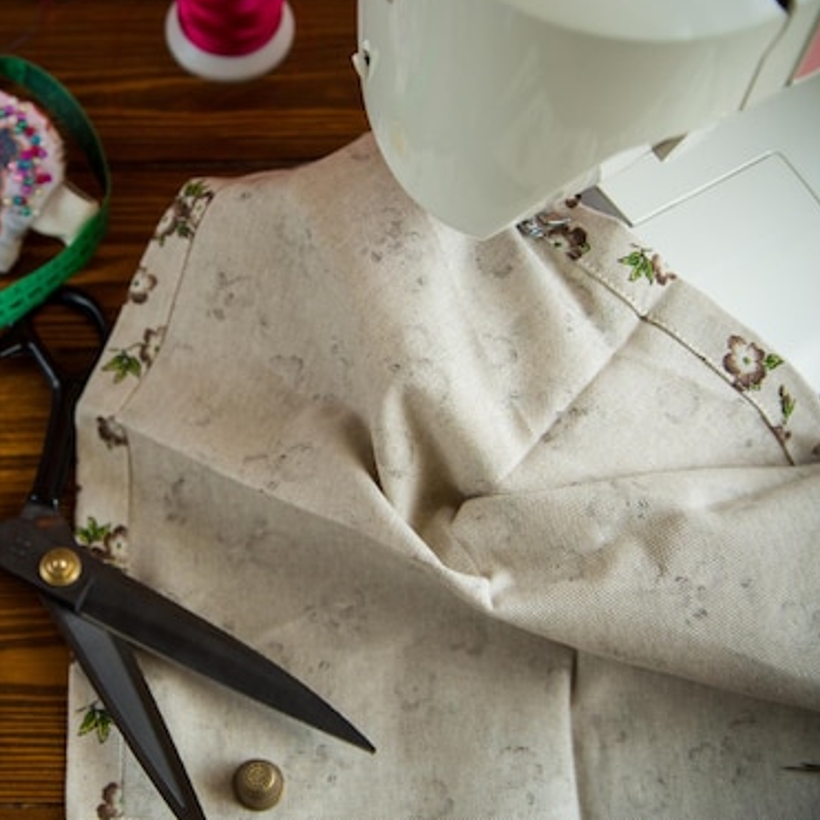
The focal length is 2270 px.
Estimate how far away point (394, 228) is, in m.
0.79
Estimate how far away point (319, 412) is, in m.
0.81
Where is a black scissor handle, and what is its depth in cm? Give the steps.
Pixel: (58, 387)
Edges: (51, 509), (62, 286)
Size in pixels = √((62 - 51)² + (509 - 286)²) = 223 px
Actual size ≈ 8.3 cm
Distance from the camera = focal length · actual size / size in pixels = 2270 · 8.3 / 223 = 84.5 cm
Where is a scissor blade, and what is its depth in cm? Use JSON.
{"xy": [151, 619], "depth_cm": 78.6}
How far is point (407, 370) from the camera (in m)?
0.78
